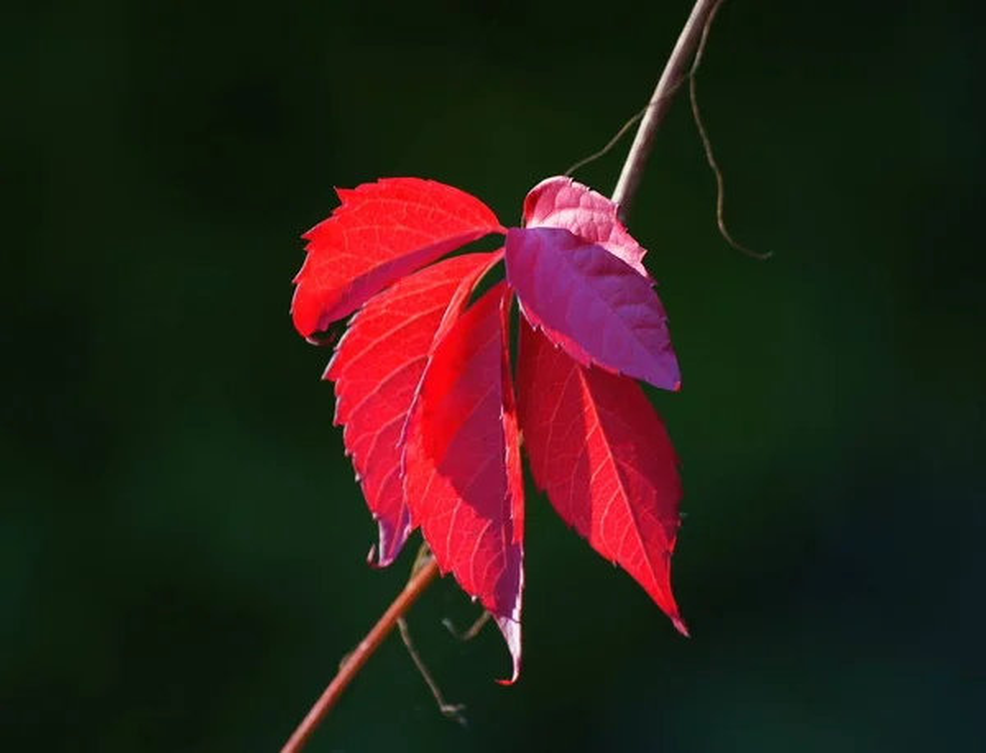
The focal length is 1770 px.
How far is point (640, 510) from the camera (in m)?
0.35
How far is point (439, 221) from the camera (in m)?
0.36
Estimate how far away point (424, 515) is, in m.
0.35
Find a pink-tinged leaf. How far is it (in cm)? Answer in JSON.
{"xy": [470, 464], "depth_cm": 34.6}
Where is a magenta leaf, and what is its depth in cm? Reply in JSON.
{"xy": [590, 304], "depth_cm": 32.6}
